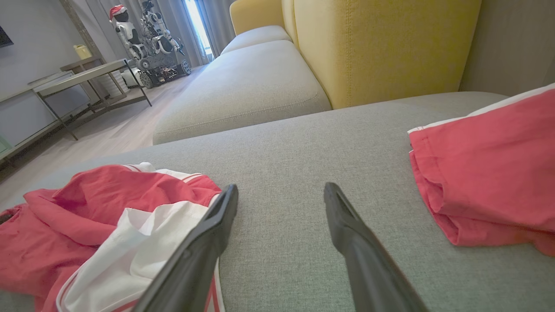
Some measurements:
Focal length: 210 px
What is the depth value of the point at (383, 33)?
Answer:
0.442 m.
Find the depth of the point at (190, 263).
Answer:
0.066 m.
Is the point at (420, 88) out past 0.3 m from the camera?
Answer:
Yes.
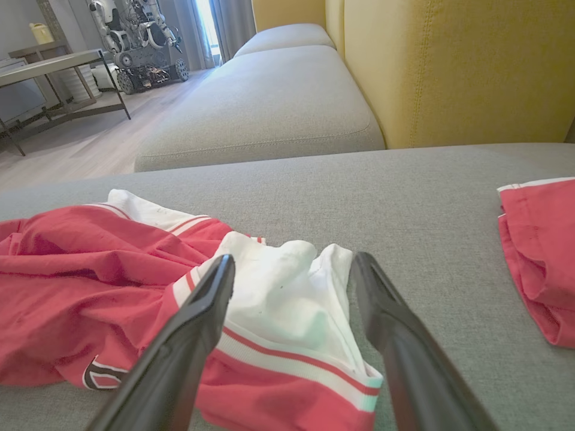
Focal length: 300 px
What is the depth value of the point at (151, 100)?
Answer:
2.660 m.
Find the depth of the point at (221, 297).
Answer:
0.087 m.
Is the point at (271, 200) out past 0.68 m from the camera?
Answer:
No.
